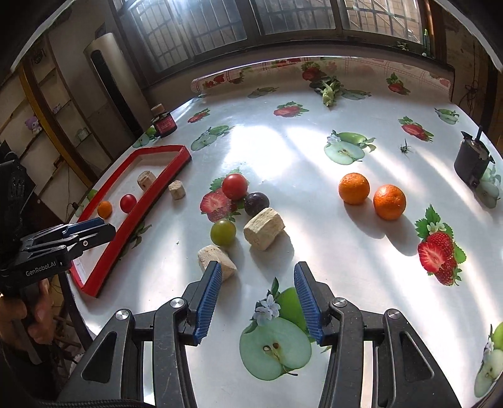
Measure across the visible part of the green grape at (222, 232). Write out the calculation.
Physical span ~ 2.7 cm
Edge pixels: (210, 230), (235, 235)
Span in the image = sqrt((235 - 210)**2 + (235 - 230)**2) = 25 px
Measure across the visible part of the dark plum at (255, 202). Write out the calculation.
Physical span ~ 2.7 cm
Edge pixels: (245, 209), (266, 195)
Span in the image = sqrt((266 - 245)**2 + (209 - 195)**2) = 25 px
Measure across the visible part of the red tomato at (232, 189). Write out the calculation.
Physical span ~ 3.1 cm
Edge pixels: (225, 196), (245, 178)
Span in the image = sqrt((245 - 225)**2 + (196 - 178)**2) = 27 px
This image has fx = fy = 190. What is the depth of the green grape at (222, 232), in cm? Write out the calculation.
Distance = focal length * physical span / span in the image = 190 * 2.7 / 25 = 20.5 cm
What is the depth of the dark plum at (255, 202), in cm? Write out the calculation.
Distance = focal length * physical span / span in the image = 190 * 2.7 / 25 = 20.5 cm
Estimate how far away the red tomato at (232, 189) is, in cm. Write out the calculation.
Distance = focal length * physical span / span in the image = 190 * 3.1 / 27 = 21.8 cm
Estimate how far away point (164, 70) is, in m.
1.415
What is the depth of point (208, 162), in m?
0.309
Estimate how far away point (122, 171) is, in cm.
37.7
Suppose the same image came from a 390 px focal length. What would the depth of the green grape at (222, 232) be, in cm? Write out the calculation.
Distance = focal length * physical span / span in the image = 390 * 2.7 / 25 = 42.1 cm
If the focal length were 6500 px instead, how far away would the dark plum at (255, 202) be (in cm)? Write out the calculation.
Distance = focal length * physical span / span in the image = 6500 * 2.7 / 25 = 702.0 cm
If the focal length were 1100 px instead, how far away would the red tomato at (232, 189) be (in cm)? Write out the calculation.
Distance = focal length * physical span / span in the image = 1100 * 3.1 / 27 = 126.3 cm
